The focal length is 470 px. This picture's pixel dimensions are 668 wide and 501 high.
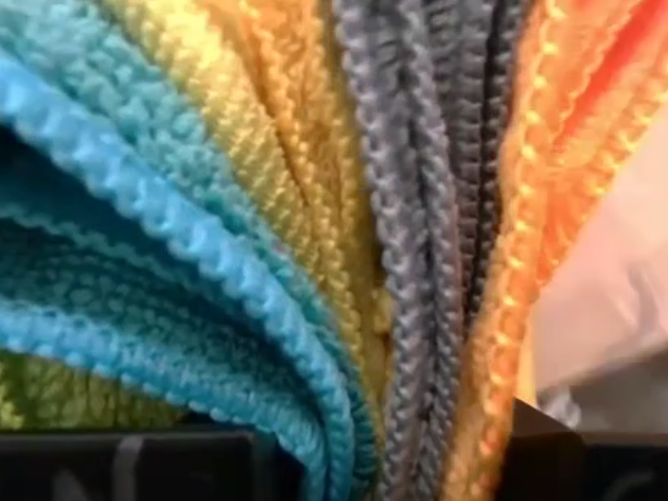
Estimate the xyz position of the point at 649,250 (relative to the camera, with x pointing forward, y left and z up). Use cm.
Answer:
(25.0, -16.4, 0.0)

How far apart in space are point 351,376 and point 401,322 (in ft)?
0.036

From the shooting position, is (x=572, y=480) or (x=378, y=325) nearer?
(x=572, y=480)

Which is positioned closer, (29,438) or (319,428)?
(29,438)

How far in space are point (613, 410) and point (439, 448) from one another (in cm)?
26.7

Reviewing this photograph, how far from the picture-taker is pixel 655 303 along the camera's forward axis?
258 millimetres

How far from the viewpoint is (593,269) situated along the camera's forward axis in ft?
0.840

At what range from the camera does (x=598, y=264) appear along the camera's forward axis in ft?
0.838

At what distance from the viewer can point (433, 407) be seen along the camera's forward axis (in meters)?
0.067

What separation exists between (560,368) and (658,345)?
0.052 metres

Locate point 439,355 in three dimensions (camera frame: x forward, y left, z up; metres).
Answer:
(0.069, -0.015, -0.015)

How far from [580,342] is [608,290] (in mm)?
33

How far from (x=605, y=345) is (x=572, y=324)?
0.023m

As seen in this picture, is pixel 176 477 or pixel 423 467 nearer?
pixel 176 477

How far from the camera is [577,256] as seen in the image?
255mm

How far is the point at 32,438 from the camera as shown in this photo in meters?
0.034

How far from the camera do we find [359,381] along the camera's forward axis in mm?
71

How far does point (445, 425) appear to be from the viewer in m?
0.064

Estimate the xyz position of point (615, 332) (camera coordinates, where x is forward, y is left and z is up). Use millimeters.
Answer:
(264, -155, -45)

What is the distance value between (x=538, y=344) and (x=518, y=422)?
0.229m

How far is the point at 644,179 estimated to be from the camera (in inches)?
9.51
